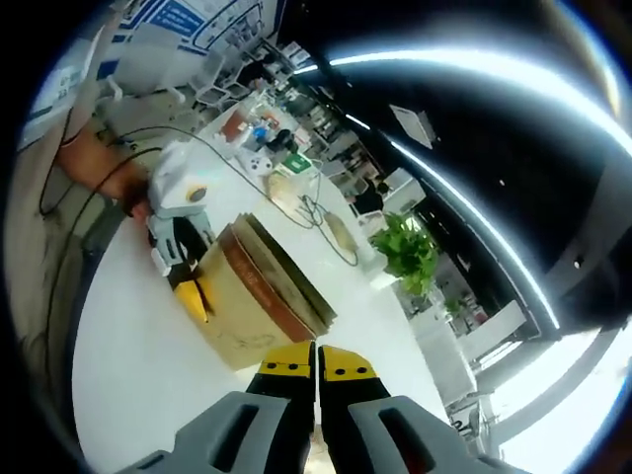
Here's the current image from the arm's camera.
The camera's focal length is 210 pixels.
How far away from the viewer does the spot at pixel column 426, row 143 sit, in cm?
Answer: 340.4 centimeters.
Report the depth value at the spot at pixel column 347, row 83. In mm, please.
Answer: 4294 millimeters.
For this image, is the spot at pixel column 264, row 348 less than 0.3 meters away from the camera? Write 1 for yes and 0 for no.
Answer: 1
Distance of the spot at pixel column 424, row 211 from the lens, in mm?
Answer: 5317 millimeters.
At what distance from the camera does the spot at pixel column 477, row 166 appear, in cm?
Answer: 259.0 centimeters.
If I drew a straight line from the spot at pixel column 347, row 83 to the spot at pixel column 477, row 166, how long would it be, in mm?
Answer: 3871 millimeters.
